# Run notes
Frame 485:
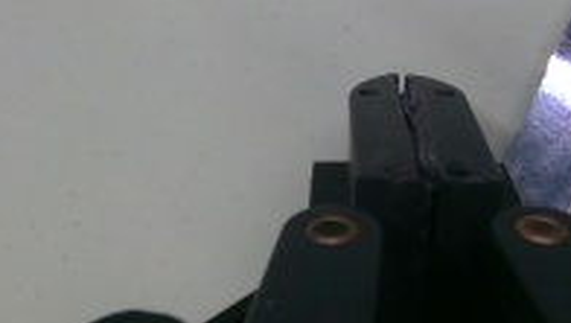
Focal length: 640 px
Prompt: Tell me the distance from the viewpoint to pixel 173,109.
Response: about 13.1 centimetres

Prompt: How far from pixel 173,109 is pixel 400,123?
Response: about 5.9 centimetres

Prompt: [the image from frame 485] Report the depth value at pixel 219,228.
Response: about 12.0 centimetres

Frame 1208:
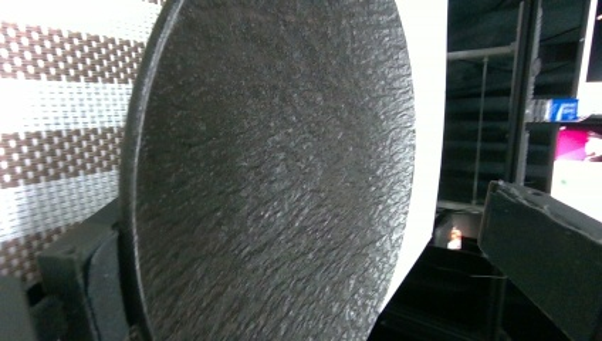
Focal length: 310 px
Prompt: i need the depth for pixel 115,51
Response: about 7.9 centimetres

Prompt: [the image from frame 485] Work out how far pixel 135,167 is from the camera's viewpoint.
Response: about 13.0 centimetres

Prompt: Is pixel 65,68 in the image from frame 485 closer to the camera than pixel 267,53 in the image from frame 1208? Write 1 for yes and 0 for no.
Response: 0

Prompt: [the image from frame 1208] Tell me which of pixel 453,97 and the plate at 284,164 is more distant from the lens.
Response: pixel 453,97

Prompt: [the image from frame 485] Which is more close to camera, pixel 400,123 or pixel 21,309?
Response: pixel 400,123

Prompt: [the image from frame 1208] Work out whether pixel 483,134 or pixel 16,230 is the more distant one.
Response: pixel 483,134

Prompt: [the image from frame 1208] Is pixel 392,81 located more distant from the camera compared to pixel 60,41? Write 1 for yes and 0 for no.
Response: 1

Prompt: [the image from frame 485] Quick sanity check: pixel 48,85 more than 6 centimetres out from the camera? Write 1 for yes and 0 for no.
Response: 1

